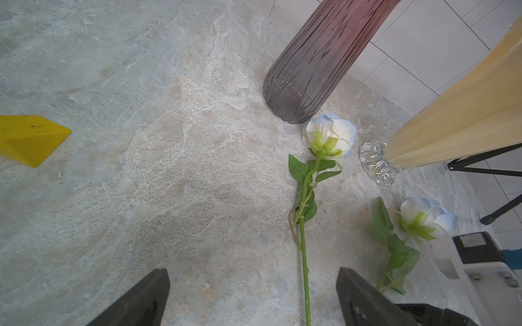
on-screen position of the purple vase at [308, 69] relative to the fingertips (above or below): above
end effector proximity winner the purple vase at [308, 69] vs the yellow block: the yellow block
